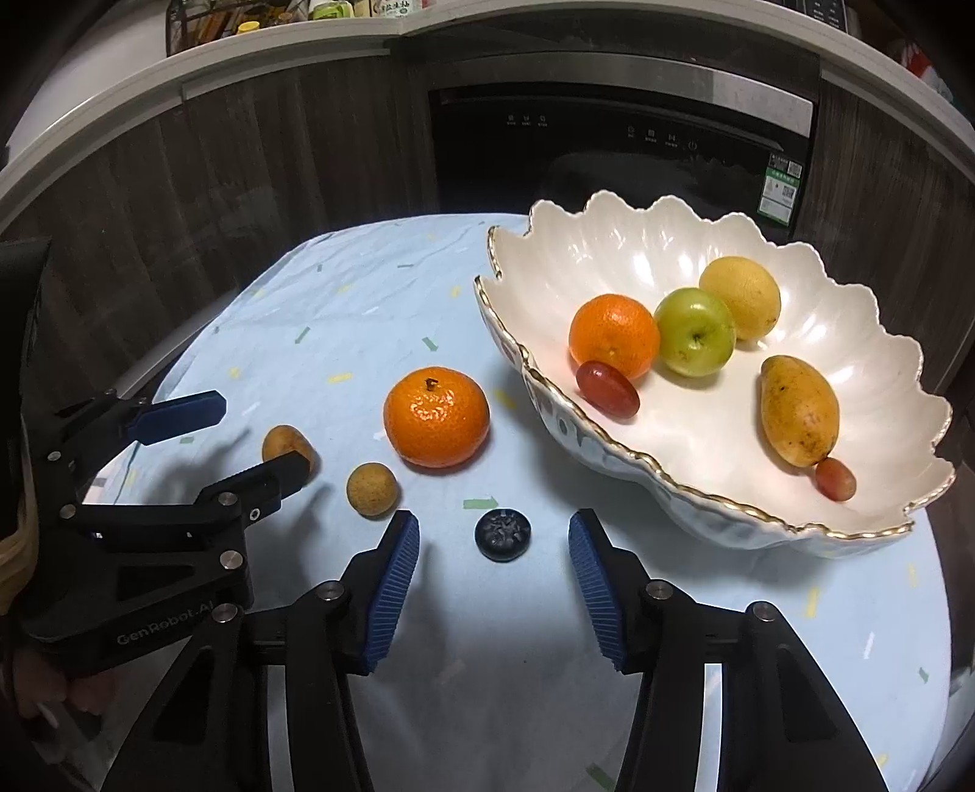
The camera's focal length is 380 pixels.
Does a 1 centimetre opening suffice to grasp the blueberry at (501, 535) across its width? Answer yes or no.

No

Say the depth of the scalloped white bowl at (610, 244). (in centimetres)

24.1 centimetres

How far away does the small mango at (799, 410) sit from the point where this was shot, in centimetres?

13.1 centimetres

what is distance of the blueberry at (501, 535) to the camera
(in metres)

0.136 metres

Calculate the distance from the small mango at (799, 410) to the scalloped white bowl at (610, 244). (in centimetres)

17.4 centimetres

